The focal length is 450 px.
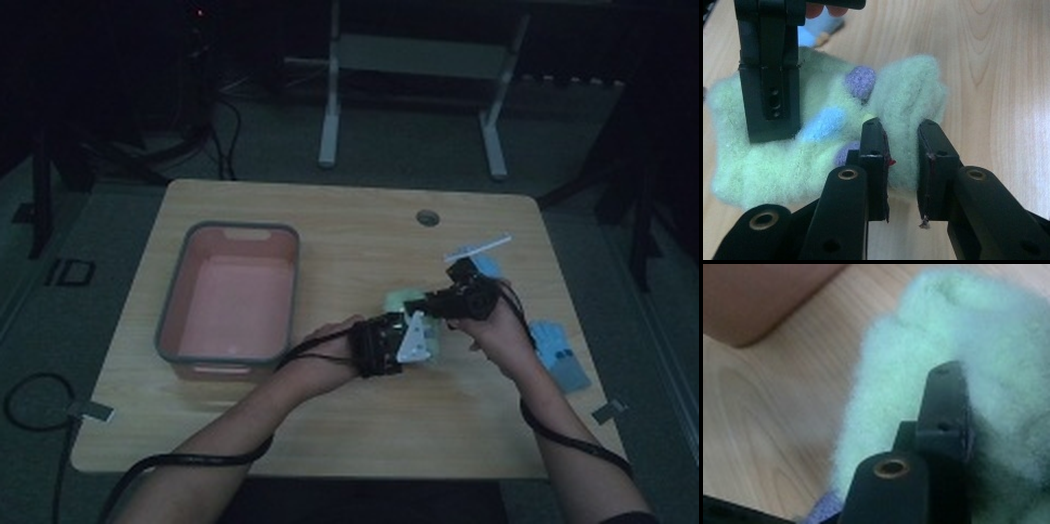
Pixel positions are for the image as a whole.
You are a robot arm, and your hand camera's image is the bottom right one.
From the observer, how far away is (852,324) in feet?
0.882

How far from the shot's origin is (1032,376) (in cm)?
8.0

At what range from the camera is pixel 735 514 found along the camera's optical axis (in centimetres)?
9.6

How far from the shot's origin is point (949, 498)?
7.4cm

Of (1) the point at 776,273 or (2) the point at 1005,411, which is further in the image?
(1) the point at 776,273

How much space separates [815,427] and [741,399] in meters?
0.061

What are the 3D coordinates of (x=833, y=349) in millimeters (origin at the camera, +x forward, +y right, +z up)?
(267, -23, 26)

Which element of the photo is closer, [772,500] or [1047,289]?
[1047,289]

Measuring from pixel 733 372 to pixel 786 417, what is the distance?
0.194ft

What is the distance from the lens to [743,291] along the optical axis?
267 mm

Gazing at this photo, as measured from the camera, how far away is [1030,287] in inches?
8.71

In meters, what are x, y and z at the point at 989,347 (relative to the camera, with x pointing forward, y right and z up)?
(0.085, 0.022, 0.009)

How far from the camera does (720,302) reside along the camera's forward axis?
0.867 ft

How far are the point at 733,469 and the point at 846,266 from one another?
0.451 feet

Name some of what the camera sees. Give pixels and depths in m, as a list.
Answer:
- fuzzy pale-green cloth (995, 353): 0.084 m

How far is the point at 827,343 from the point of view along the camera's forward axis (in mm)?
272

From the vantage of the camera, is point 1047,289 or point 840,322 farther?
point 840,322

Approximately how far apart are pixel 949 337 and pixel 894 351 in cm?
1.2
